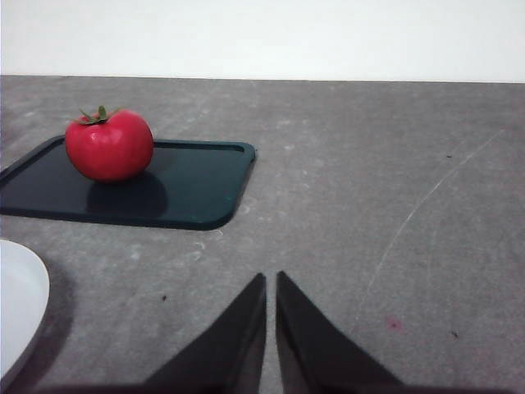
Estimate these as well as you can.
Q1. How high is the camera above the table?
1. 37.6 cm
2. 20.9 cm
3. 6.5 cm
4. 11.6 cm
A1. 2. 20.9 cm

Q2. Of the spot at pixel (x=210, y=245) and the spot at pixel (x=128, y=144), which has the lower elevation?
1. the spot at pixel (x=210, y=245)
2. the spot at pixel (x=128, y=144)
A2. 1. the spot at pixel (x=210, y=245)

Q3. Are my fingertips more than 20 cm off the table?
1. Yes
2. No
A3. 2. No

